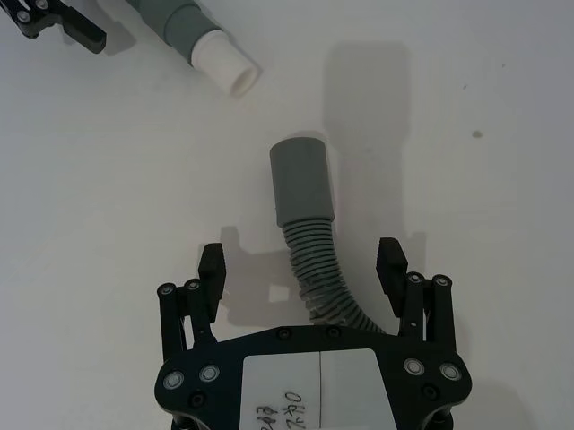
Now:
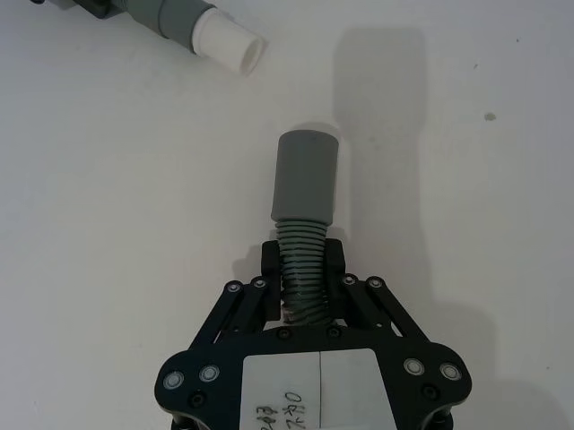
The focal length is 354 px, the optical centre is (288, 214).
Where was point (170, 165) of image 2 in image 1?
[176, 167]
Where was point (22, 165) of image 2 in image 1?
[27, 159]
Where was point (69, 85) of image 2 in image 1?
[79, 84]
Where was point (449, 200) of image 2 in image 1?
[436, 213]
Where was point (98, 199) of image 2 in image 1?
[102, 196]
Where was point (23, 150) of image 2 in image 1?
[29, 145]
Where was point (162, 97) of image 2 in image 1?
[171, 102]
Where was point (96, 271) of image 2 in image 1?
[97, 266]
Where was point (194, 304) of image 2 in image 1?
hidden
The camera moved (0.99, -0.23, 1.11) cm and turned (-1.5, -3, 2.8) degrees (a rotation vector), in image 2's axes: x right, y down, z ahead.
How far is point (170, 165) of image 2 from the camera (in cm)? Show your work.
In image 1: (176, 167)
Lens distortion: small
With the camera's turn undone = (176, 167) rotated by (1.5, 3, -2.8) degrees = (193, 163)
Shift in x = 193 - 170 = 23 px
Pixels from centre = 193 - 288 = -95 px
Depth = (focal length · move right - pixels from centre · move ahead) / shift = (354 · 0.99 - (-95) · 1.11) / 23 = (350.46 - (-105.45)) / 23 = 455.91 / 23 = 19.8 cm
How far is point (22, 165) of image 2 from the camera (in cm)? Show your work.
In image 1: (27, 159)
Lens distortion: small
With the camera's turn undone = (27, 159) rotated by (1.5, 3, -2.8) degrees = (51, 164)
Shift in x = 51 - 22 = 29 px
Pixels from centre = 51 - 288 = -237 px
Depth = (focal length · move right - pixels from centre · move ahead) / shift = (354 · 0.99 - (-237) · 1.11) / 29 = (350.46 - (-263.07)) / 29 = 613.53 / 29 = 21.2 cm
